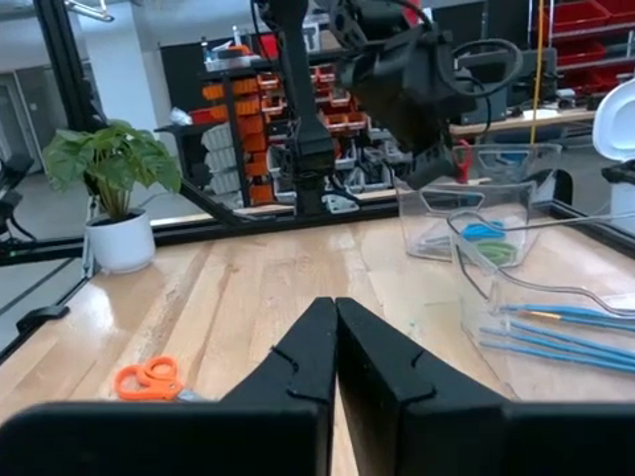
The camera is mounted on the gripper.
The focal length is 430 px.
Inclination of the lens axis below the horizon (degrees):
20
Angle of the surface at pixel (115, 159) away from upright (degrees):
30
